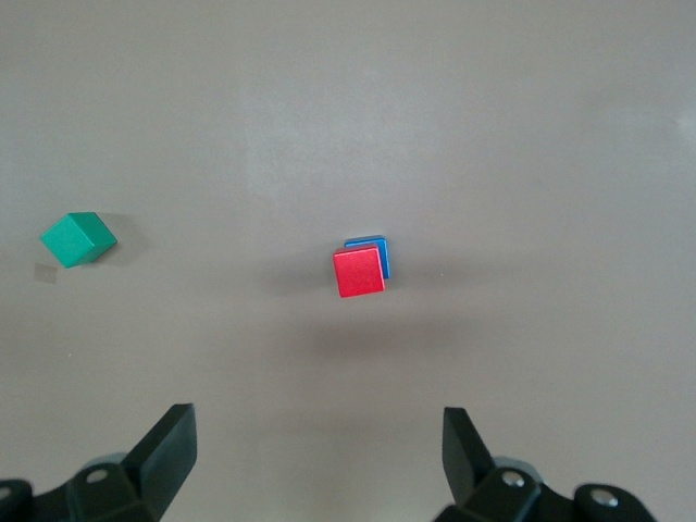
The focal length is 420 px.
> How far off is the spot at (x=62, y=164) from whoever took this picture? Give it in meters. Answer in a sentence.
From where the picture was taken, the spot at (x=62, y=164) is about 0.535 meters away.
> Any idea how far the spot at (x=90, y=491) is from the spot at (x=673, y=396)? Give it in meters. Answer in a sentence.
The straight-line distance between the spot at (x=90, y=491) and the spot at (x=673, y=396) is 0.706 meters.
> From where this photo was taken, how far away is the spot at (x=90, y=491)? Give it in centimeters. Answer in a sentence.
The spot at (x=90, y=491) has a depth from the camera of 10.1 centimeters.
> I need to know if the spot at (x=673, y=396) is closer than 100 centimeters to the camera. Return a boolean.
True
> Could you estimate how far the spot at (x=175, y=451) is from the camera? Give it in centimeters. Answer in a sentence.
The depth of the spot at (x=175, y=451) is 13.3 centimeters.
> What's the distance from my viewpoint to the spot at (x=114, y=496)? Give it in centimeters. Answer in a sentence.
The z-distance from the camera to the spot at (x=114, y=496) is 10.1 centimeters.
